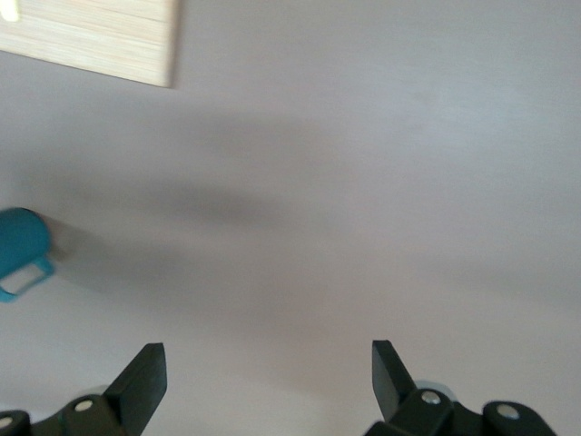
How far is the point at <175, 163> from me, looking through this camera?
(A) 41.9 cm (B) 99.3 cm (C) 152.9 cm (D) 64.5 cm
A
How far do you reckon the point at <530, 290> is from the point at <175, 163>?
(A) 45.2 cm (B) 84.4 cm (C) 24.3 cm (D) 13.0 cm
A
camera to the point at <361, 101> distance pls
(A) 37.9 cm (B) 19.1 cm
A
The point at <234, 314> — depth?
(A) 79.5 cm (B) 47.0 cm (C) 27.8 cm
B
